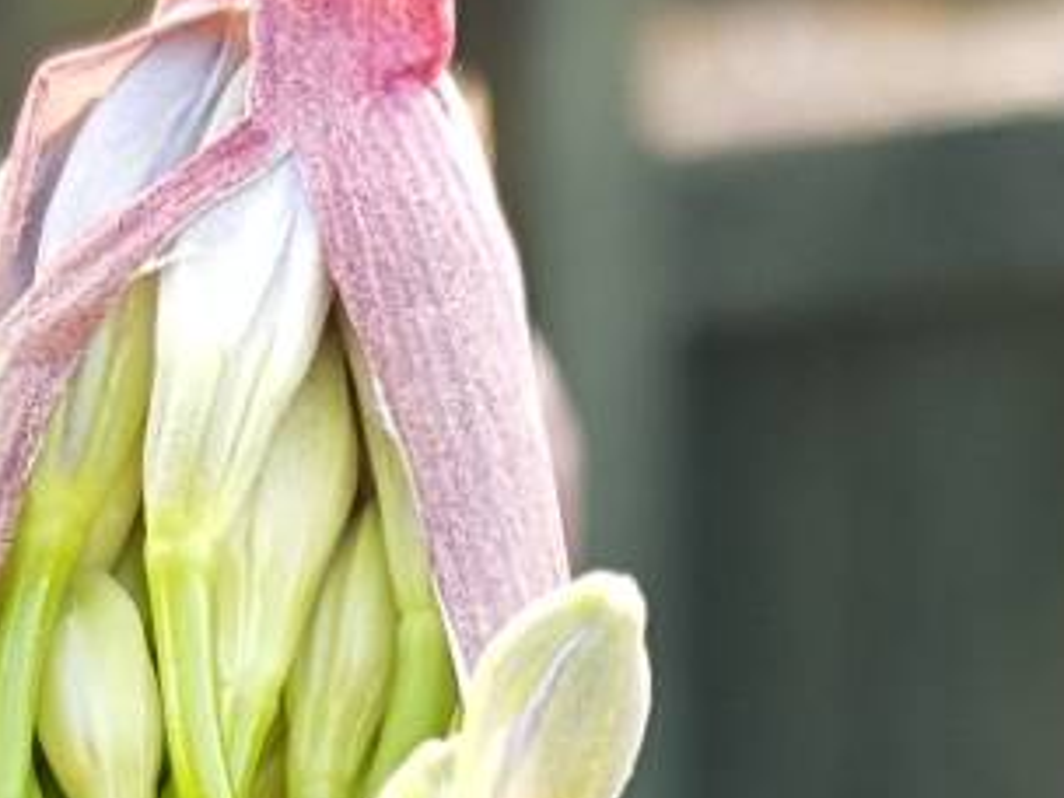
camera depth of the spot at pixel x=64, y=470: 0.24 m
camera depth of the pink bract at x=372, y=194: 0.24 m
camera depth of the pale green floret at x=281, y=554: 0.23 m
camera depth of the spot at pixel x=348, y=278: 0.24 m
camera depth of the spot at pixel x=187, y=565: 0.23 m
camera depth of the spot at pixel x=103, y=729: 0.23 m
